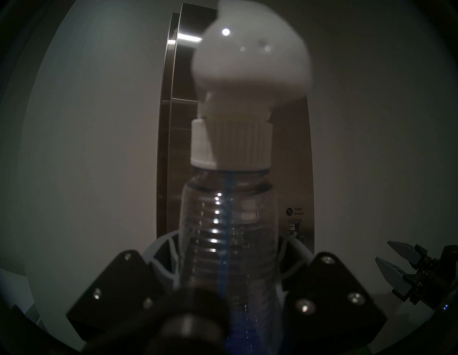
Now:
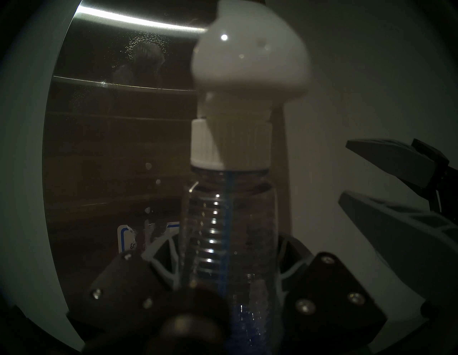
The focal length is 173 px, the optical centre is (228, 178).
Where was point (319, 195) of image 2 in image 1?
[332, 190]
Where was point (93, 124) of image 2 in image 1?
hidden
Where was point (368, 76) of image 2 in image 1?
[371, 102]
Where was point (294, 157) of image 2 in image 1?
[315, 161]
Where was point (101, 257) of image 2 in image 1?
hidden
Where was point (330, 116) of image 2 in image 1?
[341, 132]
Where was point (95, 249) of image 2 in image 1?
hidden
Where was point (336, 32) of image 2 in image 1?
[348, 65]
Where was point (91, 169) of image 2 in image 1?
hidden
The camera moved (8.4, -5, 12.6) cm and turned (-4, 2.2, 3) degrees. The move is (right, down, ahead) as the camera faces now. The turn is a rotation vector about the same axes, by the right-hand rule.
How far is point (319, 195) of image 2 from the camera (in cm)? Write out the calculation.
Match in image 1: (332, 190)
Lens distortion: small
Corrected for the turn = (332, 190) rotated by (4, -2.2, -3) degrees = (323, 173)
Shift in y = 173 - 195 = -22 px
Pixels from centre = 173 - 178 = -5 px
Depth = (focal length * move down - pixels from centre * move ahead) / shift = (173 * (-5) - (-5) * 12.6) / (-22) = (-865 - (-63)) / (-22) = -802 / (-22) = 36.5 cm
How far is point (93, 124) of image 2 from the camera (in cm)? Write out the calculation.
Match in image 1: hidden, so can't triangulate
Depth by eye ~ 16.3 cm
